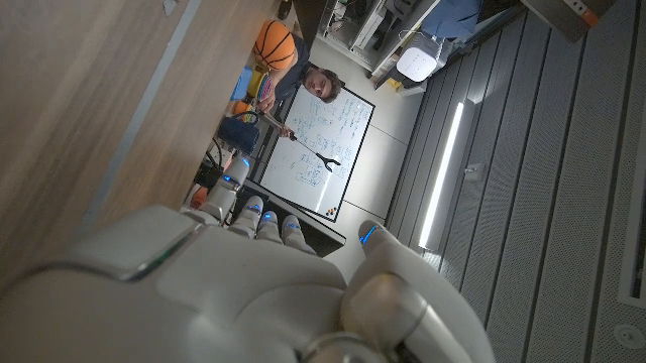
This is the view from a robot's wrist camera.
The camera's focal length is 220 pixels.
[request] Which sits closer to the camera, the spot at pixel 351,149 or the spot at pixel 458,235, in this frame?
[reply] spot at pixel 458,235
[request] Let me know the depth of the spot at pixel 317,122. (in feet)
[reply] 6.5
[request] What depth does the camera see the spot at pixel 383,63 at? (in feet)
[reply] 6.6
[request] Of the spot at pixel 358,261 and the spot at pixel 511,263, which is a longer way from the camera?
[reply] spot at pixel 358,261
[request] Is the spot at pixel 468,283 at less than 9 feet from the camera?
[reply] Yes.
